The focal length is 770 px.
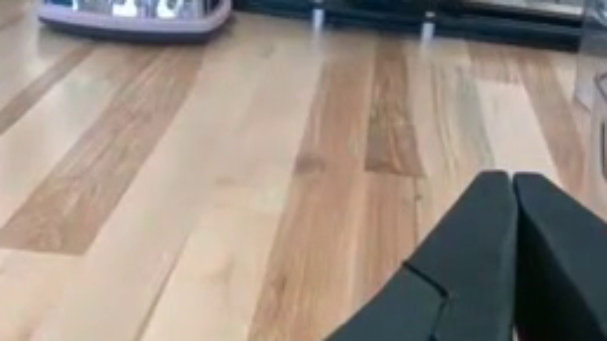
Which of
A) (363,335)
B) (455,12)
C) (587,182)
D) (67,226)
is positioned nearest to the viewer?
(363,335)

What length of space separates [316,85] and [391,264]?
0.230m

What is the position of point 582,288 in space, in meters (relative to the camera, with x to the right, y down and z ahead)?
(0.026, 0.011, 0.069)

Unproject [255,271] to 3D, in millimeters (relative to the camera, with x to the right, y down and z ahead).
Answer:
(-22, 49, 398)

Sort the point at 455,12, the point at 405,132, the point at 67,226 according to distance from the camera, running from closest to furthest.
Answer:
the point at 67,226
the point at 405,132
the point at 455,12

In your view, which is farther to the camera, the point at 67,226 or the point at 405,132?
the point at 405,132

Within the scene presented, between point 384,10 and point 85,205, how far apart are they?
392mm

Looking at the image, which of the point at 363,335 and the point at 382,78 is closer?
the point at 363,335

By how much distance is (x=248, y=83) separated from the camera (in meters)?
0.599

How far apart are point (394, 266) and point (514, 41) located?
1.358ft

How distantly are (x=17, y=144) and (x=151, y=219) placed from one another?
117 millimetres

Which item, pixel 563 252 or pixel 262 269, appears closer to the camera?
pixel 563 252

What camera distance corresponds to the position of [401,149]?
52.3 cm

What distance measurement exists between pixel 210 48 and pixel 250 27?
68 millimetres

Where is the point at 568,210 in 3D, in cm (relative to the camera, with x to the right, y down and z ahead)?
(3.1, 0.5, 8.7)

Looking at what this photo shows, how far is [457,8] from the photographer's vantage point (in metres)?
0.763

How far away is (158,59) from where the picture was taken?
2.061 ft

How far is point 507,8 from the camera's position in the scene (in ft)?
2.574

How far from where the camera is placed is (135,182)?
0.466 m

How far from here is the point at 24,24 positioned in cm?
66.9

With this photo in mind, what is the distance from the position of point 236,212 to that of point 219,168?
1.96 inches

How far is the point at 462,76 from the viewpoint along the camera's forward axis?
65.0 cm

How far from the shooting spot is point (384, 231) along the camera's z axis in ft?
1.428
